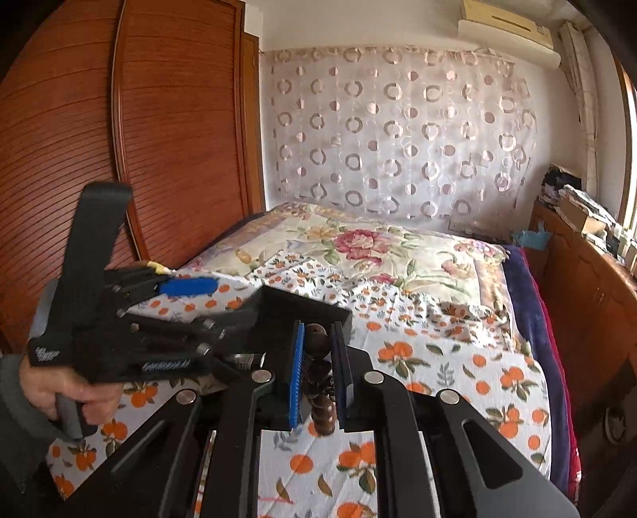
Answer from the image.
For the surface at 434,411 versus the surface at 482,283, the deeper object is the surface at 482,283.
Measured from the camera, the surface at 367,81 is 148.3 centimeters away.
The range from the camera to the surface at 357,425 is 6.6 centimeters.
Relative to the camera, the surface at 493,436 sits at a depth of 4.4 centimeters.
The image puts the surface at 241,102 at a depth of 105.1 centimeters.
The z-distance from the camera to the surface at 328,257 is 103.5 centimeters.
The distance of the surface at 328,257 from the surface at 241,102 is about 96.0 centimeters.
